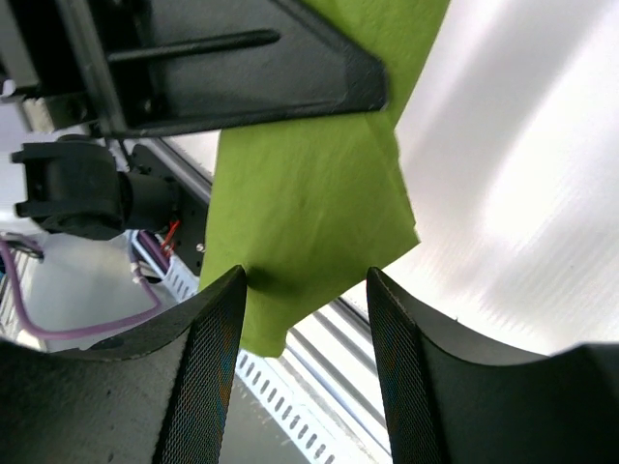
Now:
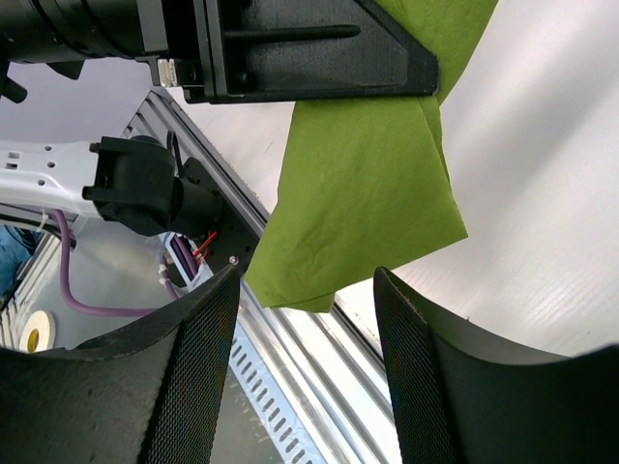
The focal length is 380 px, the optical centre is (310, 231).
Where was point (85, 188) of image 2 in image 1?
[18, 205]
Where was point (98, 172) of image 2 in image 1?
[28, 184]
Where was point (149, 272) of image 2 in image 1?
[122, 271]
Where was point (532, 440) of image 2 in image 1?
on the gripper
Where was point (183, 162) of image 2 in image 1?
[129, 152]
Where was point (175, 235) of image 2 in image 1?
[139, 230]
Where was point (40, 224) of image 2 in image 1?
[2, 243]
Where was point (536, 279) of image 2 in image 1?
[512, 219]
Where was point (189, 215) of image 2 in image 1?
[144, 209]
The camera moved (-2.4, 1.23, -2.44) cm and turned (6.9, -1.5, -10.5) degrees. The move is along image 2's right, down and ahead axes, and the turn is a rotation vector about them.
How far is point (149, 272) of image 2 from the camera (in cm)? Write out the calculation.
In image 1: (122, 271)
Lens distortion: small
Without the rotation = (122, 271) rotated by (-6.9, 1.5, 10.5) degrees = (123, 283)
Disparity in x = 123 - 149 = -26 px
Pixels from centre = 123 - 310 = -187 px
Depth = (focal length * move right - pixels from centre * move ahead) / disparity = (380 * (-2.4) - (-187) * (-2.44)) / (-26) = (-912 - 456.28) / (-26) = -1368.28 / (-26) = 52.6 cm
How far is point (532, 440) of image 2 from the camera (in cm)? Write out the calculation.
In image 1: it moves with the camera, so can't triangulate
Estimated depth: about 4.9 cm
